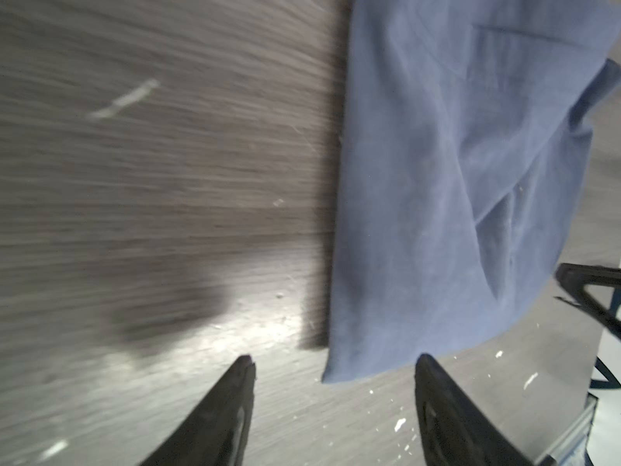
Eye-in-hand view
In terms of distance to the camera, which is greater: the spot at x=228, y=108 or the spot at x=297, y=315?
The spot at x=297, y=315
Who's closer to the camera, the spot at x=457, y=421 or the spot at x=379, y=199?
The spot at x=457, y=421
Tell me the distance from the camera to the spot at x=313, y=128.
Roughly 4.6 inches
How far away does the spot at x=24, y=320 sit from the point where this was shot?
Roughly 3.5 inches
Does the spot at x=483, y=62 sit beyond the 2 inches mark from the camera?
Yes
